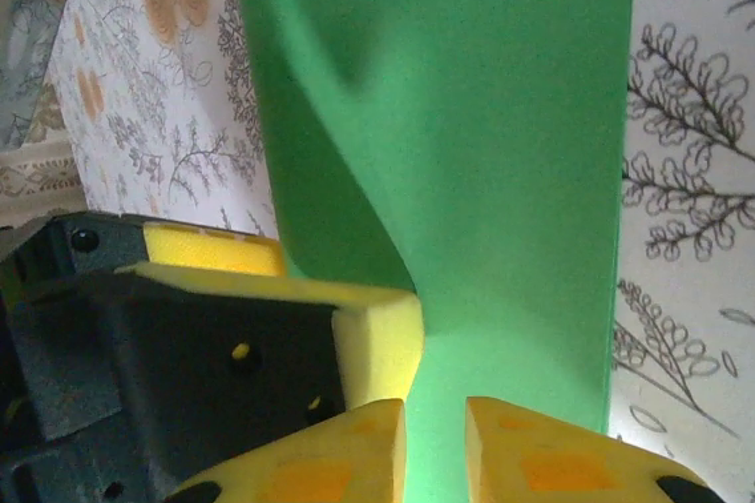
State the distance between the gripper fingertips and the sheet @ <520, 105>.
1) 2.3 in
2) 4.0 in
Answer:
1
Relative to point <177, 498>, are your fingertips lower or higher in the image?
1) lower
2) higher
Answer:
2
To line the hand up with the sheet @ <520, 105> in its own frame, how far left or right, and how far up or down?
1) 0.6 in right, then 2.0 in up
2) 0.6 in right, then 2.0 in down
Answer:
1
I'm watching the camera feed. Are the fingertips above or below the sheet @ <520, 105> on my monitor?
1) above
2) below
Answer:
2
